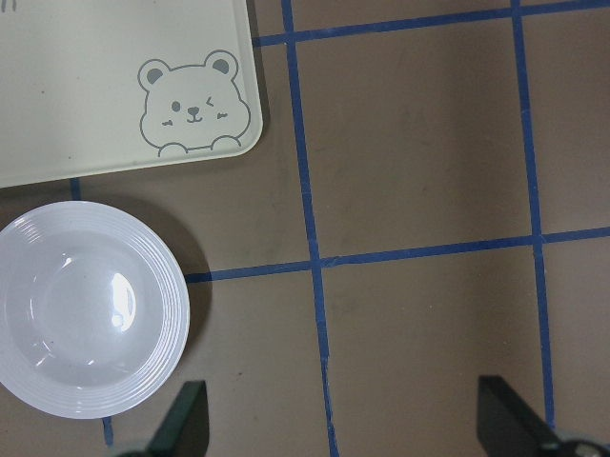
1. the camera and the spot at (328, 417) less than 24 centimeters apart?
No.
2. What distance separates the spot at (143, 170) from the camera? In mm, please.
471
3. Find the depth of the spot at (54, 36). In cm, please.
45.9
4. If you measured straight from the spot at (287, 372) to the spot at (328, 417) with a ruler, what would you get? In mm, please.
68
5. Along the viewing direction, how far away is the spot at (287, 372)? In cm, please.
48.6
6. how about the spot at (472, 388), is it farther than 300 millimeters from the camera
Yes.
